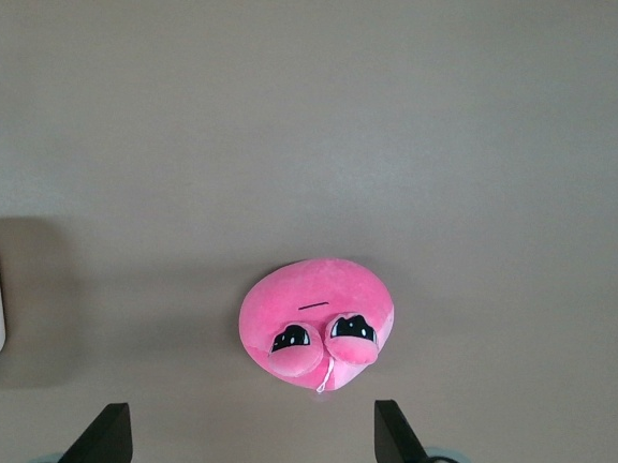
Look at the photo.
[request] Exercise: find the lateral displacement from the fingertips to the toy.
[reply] 5 cm right or so.
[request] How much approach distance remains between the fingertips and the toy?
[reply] 29 cm forward.
